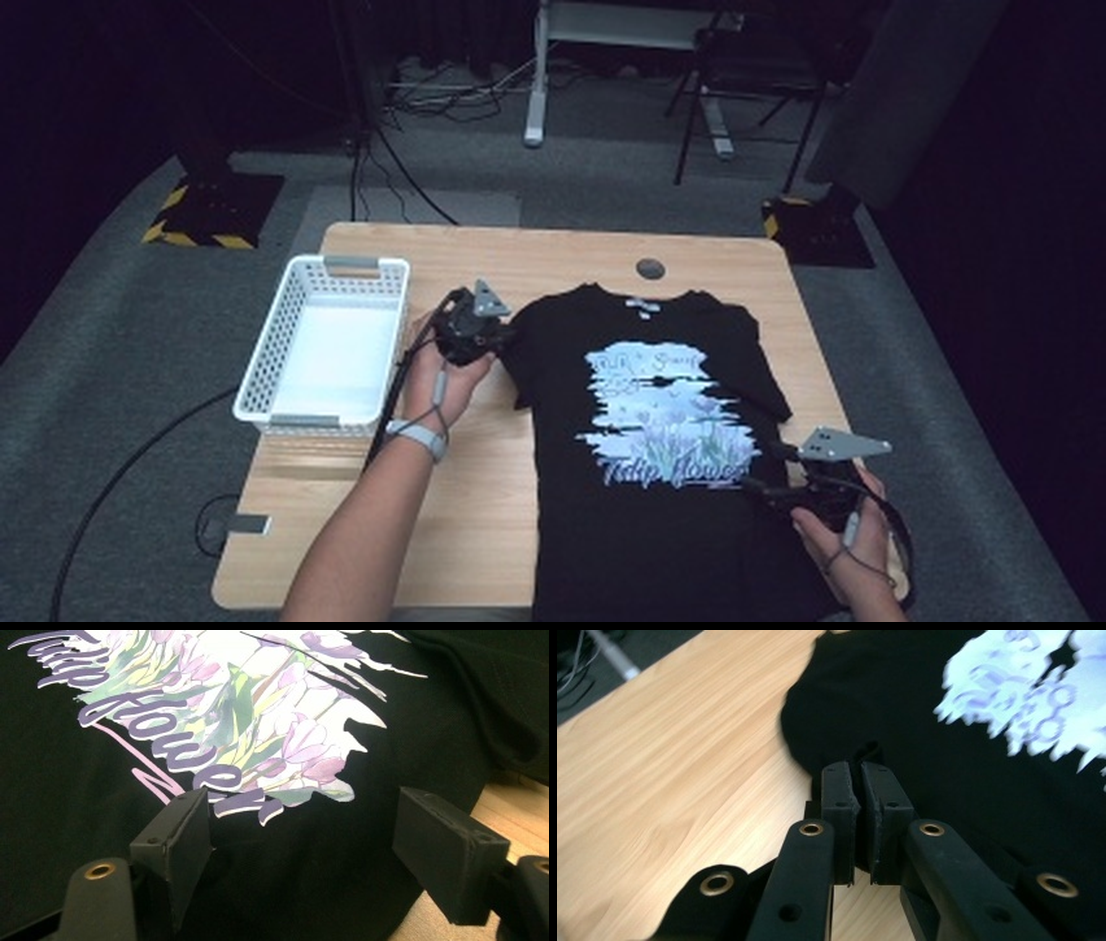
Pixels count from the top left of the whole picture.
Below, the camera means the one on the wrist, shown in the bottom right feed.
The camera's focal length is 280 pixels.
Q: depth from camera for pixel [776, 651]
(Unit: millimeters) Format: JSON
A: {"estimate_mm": 276}
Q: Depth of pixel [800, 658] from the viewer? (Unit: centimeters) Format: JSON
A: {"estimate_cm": 27}
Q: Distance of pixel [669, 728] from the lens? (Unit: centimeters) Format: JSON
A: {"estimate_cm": 24}
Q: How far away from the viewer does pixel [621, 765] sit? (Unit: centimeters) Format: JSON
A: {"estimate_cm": 23}
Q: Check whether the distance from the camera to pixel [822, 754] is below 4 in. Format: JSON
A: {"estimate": false}
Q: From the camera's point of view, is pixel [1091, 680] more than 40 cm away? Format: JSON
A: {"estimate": false}
